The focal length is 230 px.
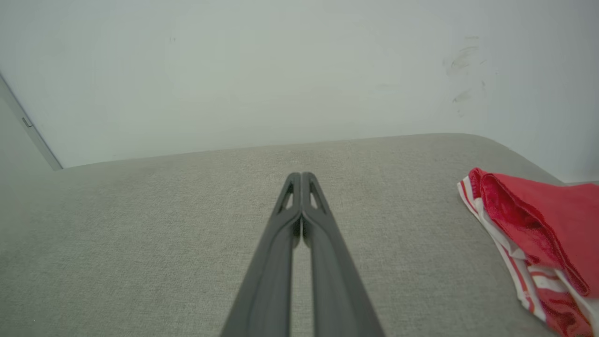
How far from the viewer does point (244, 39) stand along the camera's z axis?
1.933 ft

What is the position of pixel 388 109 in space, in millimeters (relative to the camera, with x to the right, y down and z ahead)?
(249, -155, 635)

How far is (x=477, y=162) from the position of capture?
354mm

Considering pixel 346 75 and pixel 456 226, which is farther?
pixel 346 75

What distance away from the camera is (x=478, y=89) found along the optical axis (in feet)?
1.92

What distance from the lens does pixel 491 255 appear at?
212mm

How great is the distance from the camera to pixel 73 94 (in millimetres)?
721

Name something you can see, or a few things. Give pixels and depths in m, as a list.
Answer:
- garment (538, 234): 0.186 m

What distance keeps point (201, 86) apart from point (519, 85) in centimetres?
85.6

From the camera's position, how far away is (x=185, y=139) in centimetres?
75.1

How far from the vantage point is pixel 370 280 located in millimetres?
206

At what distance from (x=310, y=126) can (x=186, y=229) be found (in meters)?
0.48

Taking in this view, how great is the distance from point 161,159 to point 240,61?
32.5cm

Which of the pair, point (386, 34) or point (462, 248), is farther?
point (386, 34)

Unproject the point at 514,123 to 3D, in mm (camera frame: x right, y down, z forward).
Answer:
(600, -116, 614)

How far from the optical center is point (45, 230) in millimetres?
316

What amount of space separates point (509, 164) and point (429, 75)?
0.33 m

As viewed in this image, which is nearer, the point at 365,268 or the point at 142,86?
the point at 365,268
